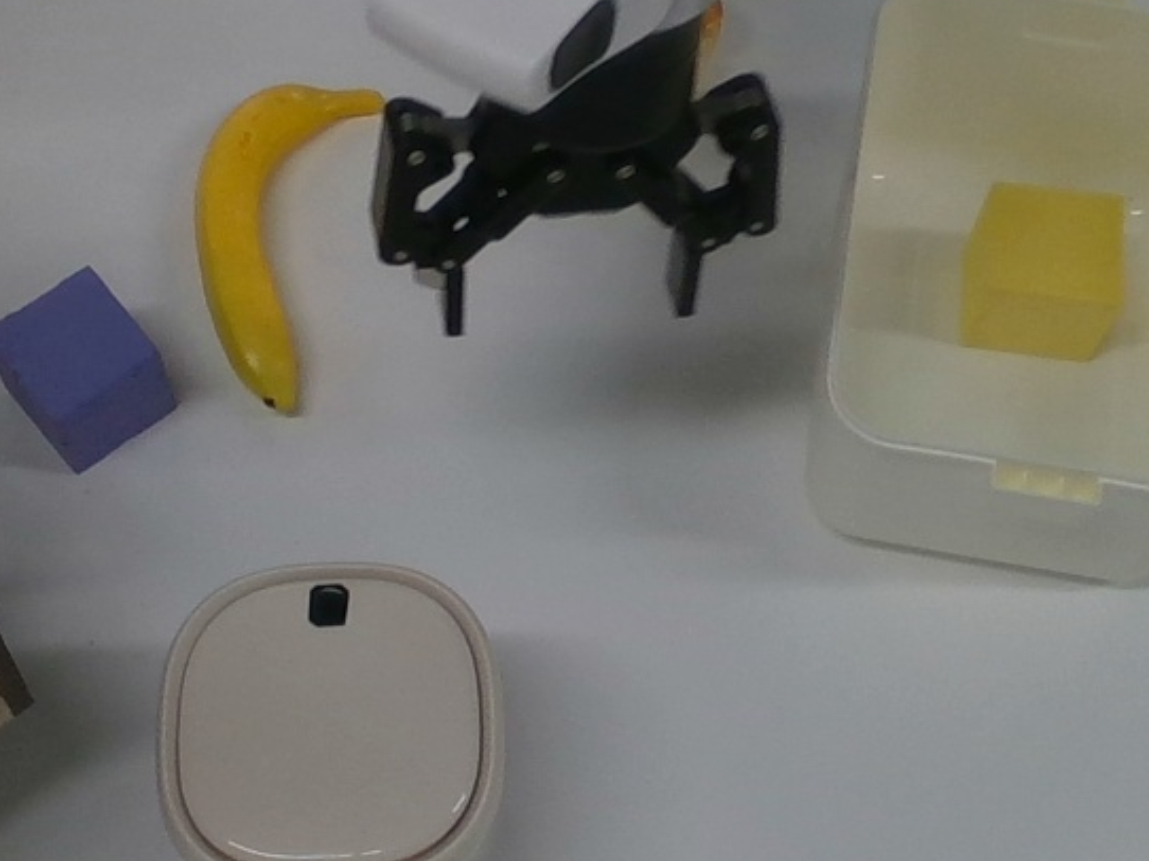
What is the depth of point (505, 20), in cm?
54.8
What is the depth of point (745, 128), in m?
0.674
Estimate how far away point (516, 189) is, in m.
0.672
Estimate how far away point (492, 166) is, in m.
0.667
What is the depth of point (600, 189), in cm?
68.5
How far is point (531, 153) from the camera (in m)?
0.665
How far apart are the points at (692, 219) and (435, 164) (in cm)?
10.2
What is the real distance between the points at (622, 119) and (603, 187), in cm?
6.1
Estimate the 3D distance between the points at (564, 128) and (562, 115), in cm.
0.5
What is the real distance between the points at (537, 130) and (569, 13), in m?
0.088
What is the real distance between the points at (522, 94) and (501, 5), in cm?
2.6
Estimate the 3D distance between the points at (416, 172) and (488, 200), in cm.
4.1
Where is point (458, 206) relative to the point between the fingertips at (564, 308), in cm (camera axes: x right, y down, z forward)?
-4.0, -3.5, -4.2
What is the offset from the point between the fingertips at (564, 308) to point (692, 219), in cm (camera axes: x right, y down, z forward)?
4.7, -3.0, -4.3
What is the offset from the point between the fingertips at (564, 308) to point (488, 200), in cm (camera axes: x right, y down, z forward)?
-2.9, -3.5, -5.4
